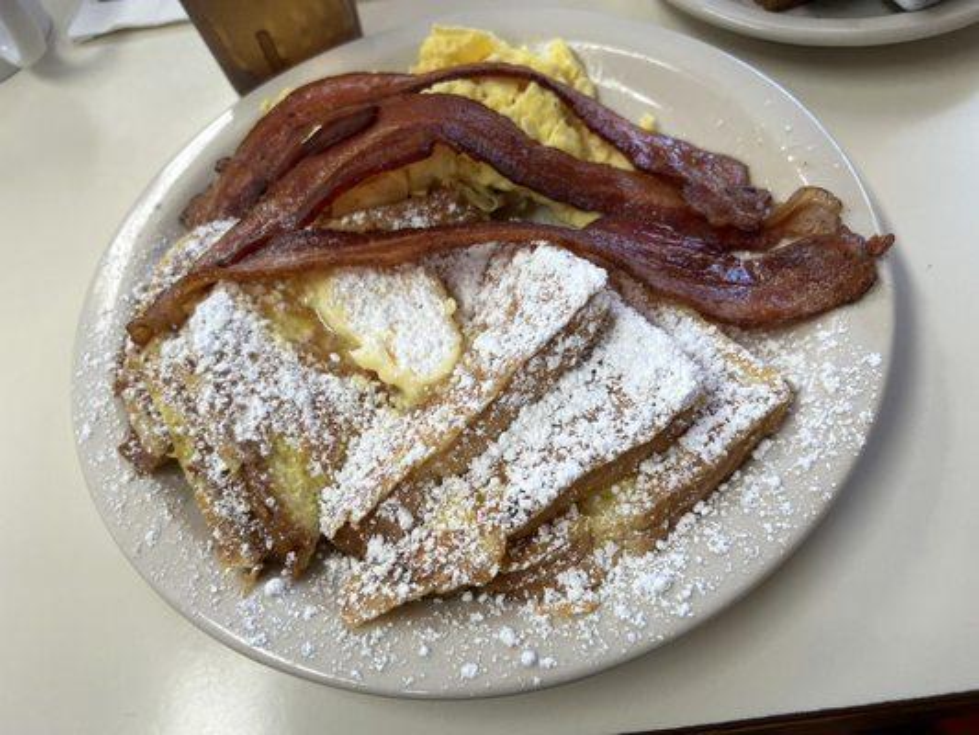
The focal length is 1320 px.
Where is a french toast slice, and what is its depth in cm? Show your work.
Pixel: (537, 465)
Edge pixels: (346, 620), (680, 351)
Size in pixels = sqrt((680 - 346)**2 + (620 - 351)**2) = 429 px
Real size ~ 14.7 cm
Depth = focal length * real size / size in pixels = 1320 * 14.7 / 429 = 45.2 cm
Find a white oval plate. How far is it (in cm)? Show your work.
Pixel: (482, 627)
Edge pixels: (140, 572), (878, 230)
Size in pixels = sqrt((878 - 140)**2 + (572 - 230)**2) = 813 px
Real size ~ 28.3 cm
Depth = focal length * real size / size in pixels = 1320 * 28.3 / 813 = 45.9 cm
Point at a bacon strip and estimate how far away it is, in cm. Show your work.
Pixel: (603, 245)
Edge pixels: (140, 316), (873, 267)
Size in pixels = sqrt((873 - 140)**2 + (316 - 267)**2) = 735 px
Real size ~ 27.4 cm
Depth = focal length * real size / size in pixels = 1320 * 27.4 / 735 = 49.2 cm
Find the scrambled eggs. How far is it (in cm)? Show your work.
Pixel: (507, 103)
Edge pixels: (335, 206), (588, 81)
Size in pixels = sqrt((588 - 335)**2 + (206 - 81)**2) = 282 px
Real size ~ 11.7 cm
Depth = focal length * real size / size in pixels = 1320 * 11.7 / 282 = 54.8 cm
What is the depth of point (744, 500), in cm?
45.0
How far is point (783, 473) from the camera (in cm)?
45.1
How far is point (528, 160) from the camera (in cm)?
52.1
